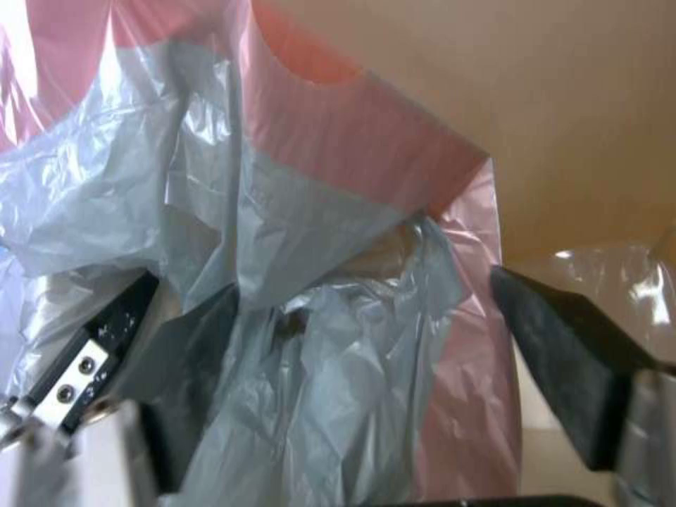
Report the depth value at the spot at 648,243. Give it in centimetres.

37.7 centimetres.

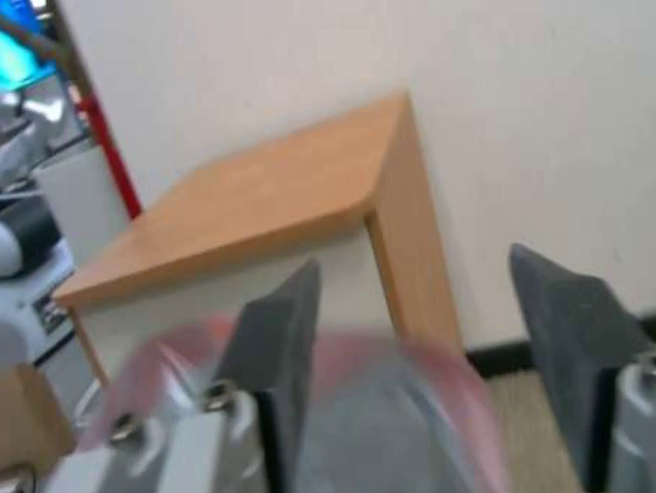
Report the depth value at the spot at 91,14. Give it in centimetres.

81.2 centimetres.

